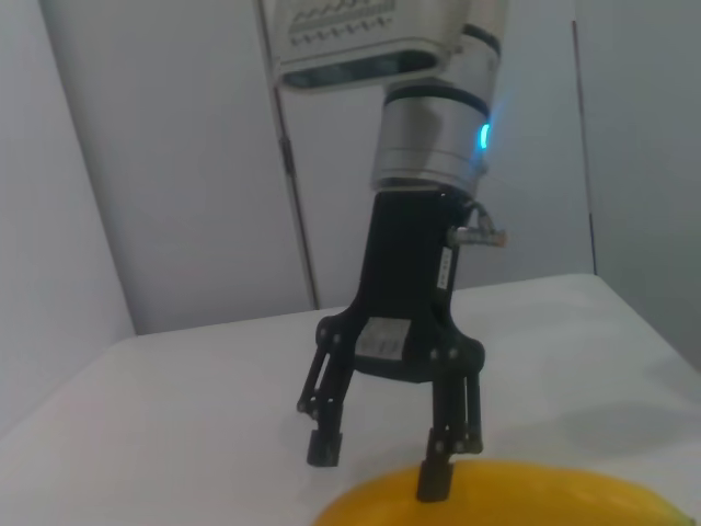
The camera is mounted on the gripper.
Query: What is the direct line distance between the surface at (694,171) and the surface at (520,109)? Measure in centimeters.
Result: around 21.1 centimeters
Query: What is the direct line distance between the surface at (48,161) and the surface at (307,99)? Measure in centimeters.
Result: around 30.9 centimeters
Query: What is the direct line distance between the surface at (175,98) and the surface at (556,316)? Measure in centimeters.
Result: around 51.9 centimeters
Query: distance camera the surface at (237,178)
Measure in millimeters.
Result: around 847 millimeters
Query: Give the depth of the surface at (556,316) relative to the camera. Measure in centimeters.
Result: around 66.7 centimeters
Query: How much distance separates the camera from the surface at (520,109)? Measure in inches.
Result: around 31.2 inches
